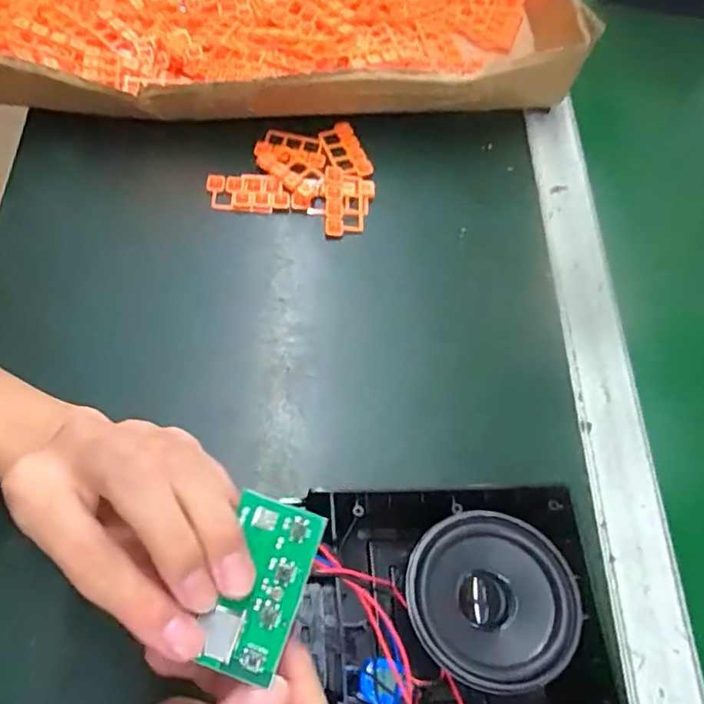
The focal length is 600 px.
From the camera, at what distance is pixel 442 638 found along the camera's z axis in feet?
0.837

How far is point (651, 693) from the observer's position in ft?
1.043

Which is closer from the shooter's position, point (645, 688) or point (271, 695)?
point (271, 695)

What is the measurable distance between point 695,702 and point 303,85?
441 mm

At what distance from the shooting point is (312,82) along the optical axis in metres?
0.432

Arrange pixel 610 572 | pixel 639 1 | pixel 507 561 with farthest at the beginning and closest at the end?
pixel 639 1
pixel 610 572
pixel 507 561

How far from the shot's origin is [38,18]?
470 mm

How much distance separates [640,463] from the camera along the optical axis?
0.386m

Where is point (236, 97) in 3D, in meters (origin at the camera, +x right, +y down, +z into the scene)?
(-0.088, -0.180, 0.438)

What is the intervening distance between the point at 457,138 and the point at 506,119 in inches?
1.74

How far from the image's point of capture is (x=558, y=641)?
0.261 m

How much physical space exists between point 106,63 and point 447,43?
27.9cm

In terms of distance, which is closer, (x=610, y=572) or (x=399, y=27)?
(x=610, y=572)

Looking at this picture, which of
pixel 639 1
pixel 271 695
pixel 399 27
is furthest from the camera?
pixel 639 1

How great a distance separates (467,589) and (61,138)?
41.8 cm

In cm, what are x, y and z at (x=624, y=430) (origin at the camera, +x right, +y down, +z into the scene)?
(16.6, 5.2, 39.5)

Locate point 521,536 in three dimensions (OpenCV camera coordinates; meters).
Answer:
(0.075, 0.087, 0.282)

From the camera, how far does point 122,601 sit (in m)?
0.169

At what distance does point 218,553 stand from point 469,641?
0.138 meters

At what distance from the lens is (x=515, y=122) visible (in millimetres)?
510

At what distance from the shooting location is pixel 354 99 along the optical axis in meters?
0.462

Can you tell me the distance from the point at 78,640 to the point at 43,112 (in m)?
0.370
